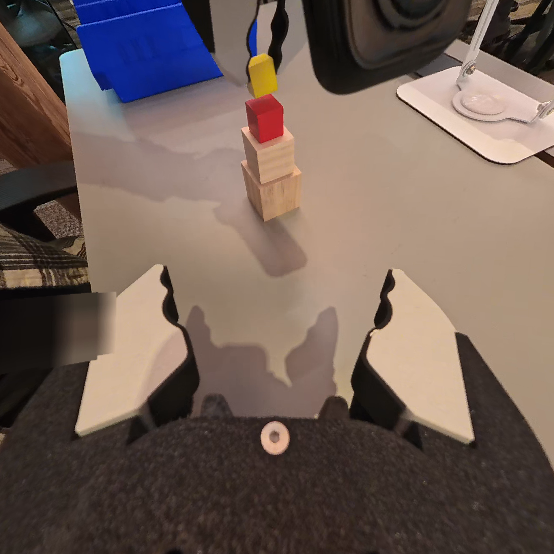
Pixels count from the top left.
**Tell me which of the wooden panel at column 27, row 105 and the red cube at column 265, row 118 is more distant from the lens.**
the wooden panel

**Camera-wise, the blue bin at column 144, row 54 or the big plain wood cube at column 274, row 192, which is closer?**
the big plain wood cube

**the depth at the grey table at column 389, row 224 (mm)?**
about 276 millimeters

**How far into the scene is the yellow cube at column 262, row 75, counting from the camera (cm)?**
about 17.8 centimeters

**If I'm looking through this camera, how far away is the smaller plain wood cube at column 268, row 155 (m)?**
about 0.220 meters

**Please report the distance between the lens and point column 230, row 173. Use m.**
about 0.327 meters

